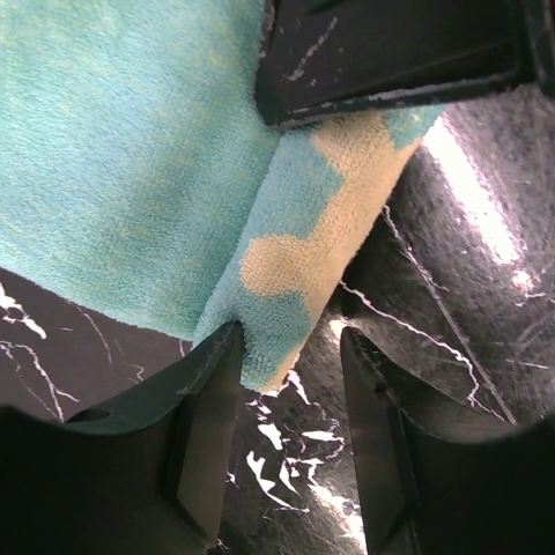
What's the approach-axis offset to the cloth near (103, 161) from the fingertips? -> 1.2 in
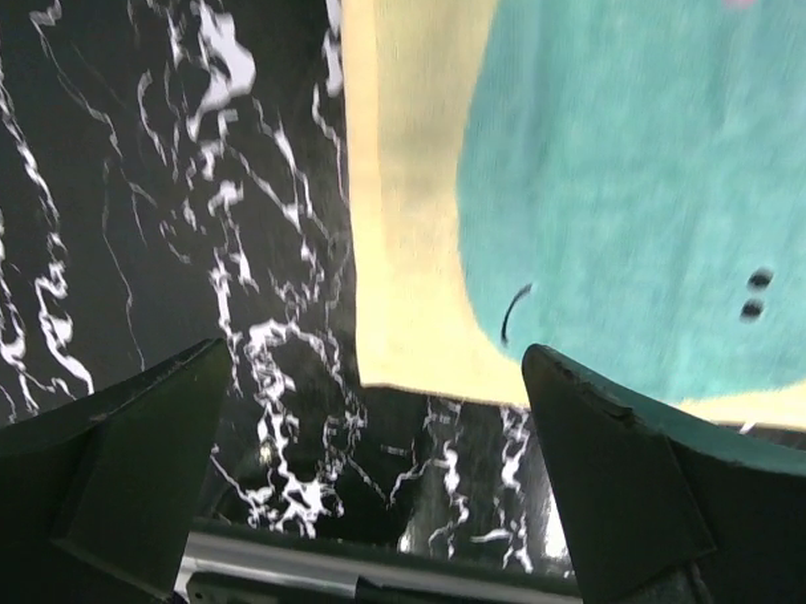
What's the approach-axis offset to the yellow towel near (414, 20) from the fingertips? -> 5.4 in
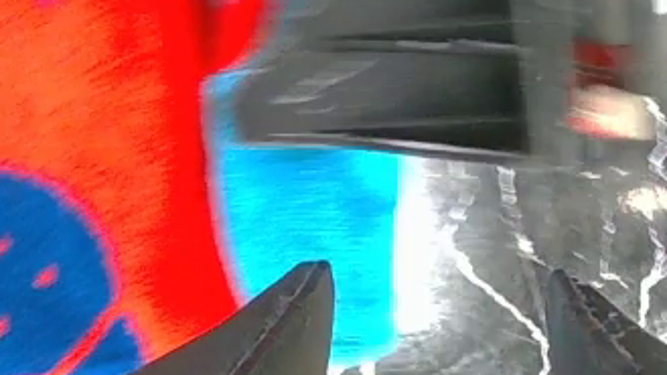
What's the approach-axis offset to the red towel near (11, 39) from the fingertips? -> 2.4 in
